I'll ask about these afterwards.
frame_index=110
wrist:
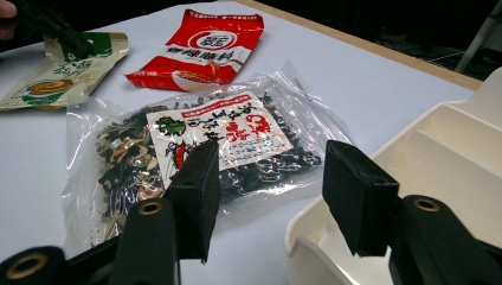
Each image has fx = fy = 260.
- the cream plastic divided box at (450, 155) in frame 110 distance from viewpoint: 7 in
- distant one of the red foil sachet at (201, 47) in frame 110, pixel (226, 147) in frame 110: The red foil sachet at (201, 47) in frame 110
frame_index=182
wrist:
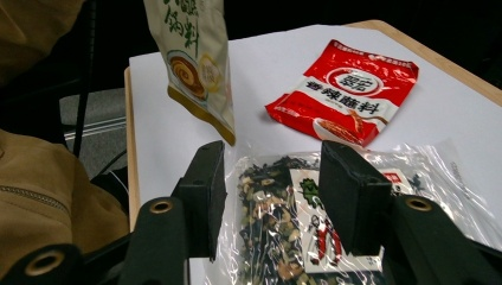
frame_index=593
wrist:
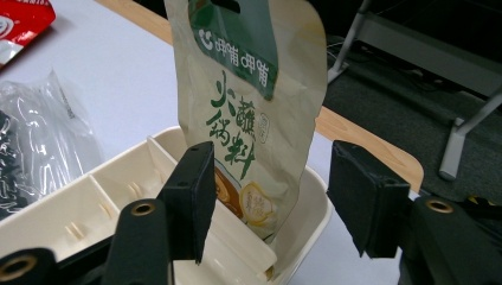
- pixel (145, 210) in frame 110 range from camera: 3 in
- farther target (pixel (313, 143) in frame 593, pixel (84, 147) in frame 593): Pixel (313, 143) in frame 593
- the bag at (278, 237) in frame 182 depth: 9 in
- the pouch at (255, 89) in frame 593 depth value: 5 in
